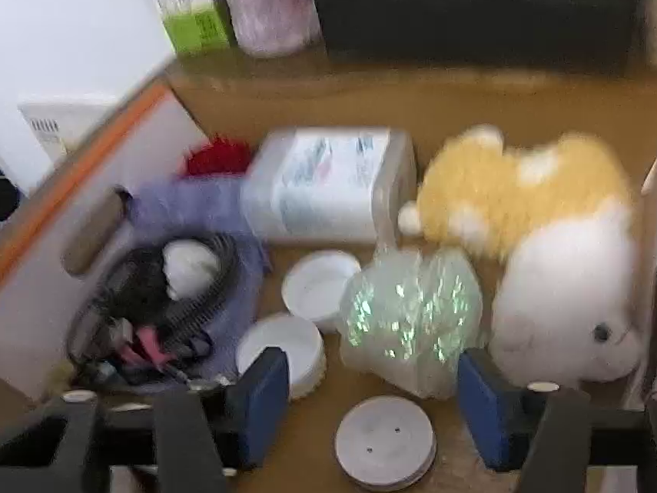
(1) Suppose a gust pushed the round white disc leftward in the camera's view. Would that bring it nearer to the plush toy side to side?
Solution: No
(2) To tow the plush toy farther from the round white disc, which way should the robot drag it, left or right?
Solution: Right
